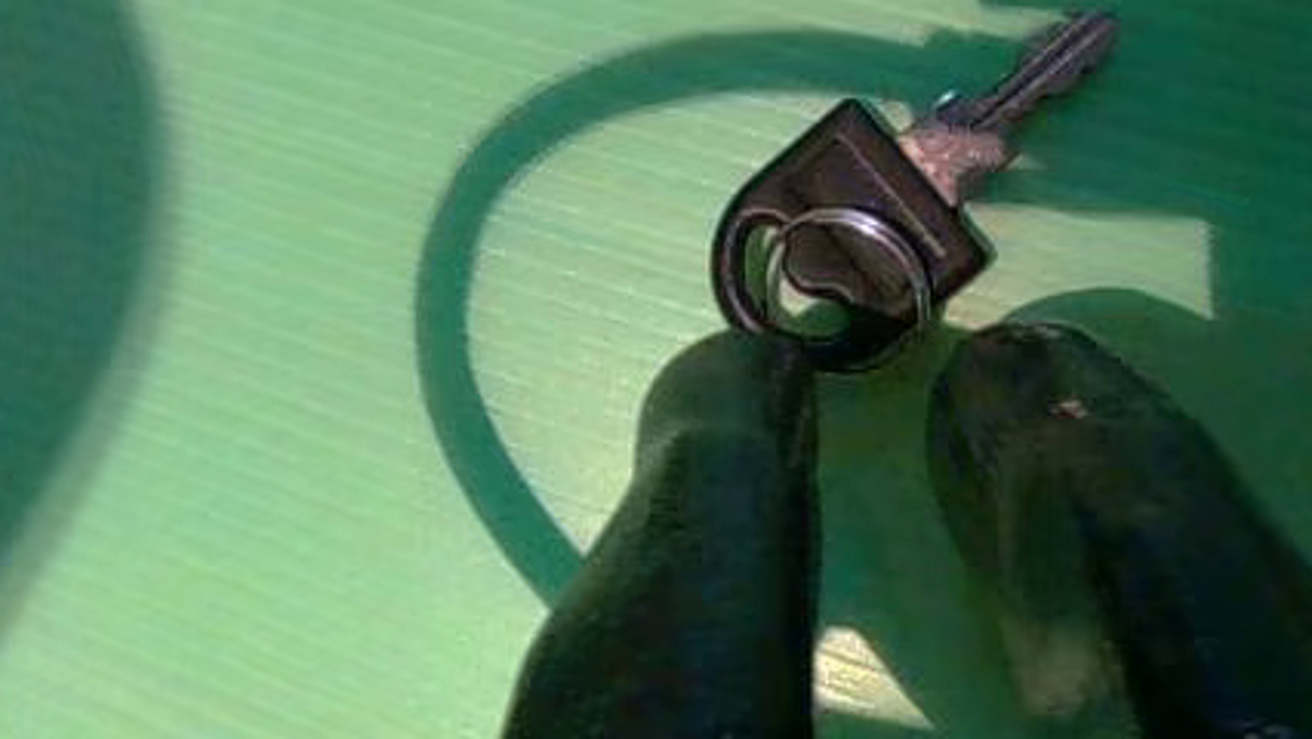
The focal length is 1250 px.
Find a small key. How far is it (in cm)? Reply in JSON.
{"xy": [851, 214], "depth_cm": 11.1}
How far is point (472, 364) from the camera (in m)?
0.123
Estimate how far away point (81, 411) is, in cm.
13.6
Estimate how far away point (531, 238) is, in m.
0.121
